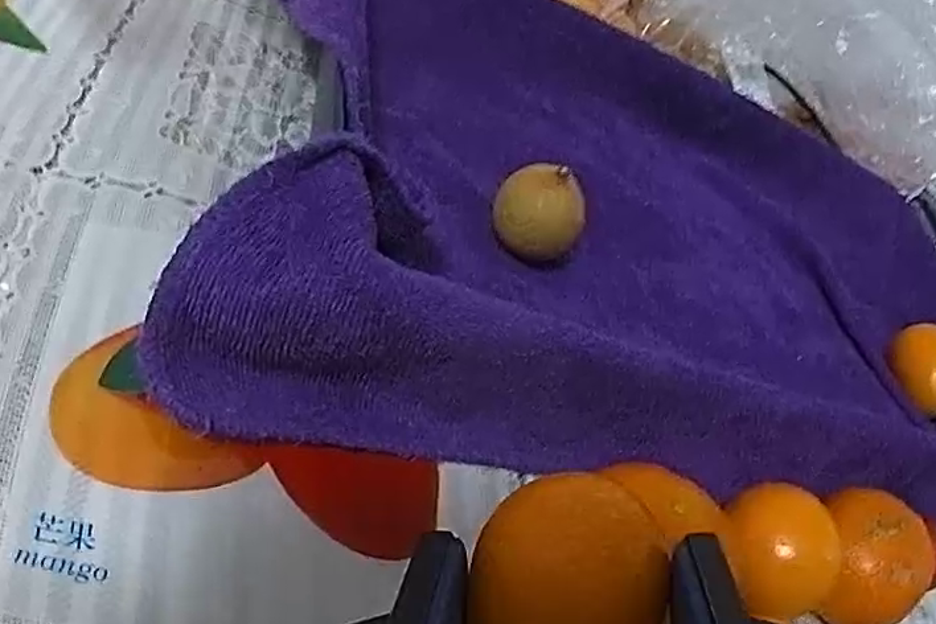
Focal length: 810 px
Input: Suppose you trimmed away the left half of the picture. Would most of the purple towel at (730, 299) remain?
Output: yes
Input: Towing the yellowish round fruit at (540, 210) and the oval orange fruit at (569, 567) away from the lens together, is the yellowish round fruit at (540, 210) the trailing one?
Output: no
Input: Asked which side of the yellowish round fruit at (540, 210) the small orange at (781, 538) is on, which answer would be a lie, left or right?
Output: left
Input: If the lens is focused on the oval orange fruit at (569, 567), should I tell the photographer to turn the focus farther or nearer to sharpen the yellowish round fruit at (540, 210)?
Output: farther
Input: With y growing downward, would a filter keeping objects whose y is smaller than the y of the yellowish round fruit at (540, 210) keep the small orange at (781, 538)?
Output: no
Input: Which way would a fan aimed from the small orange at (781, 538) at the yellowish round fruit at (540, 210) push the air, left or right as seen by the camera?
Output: left
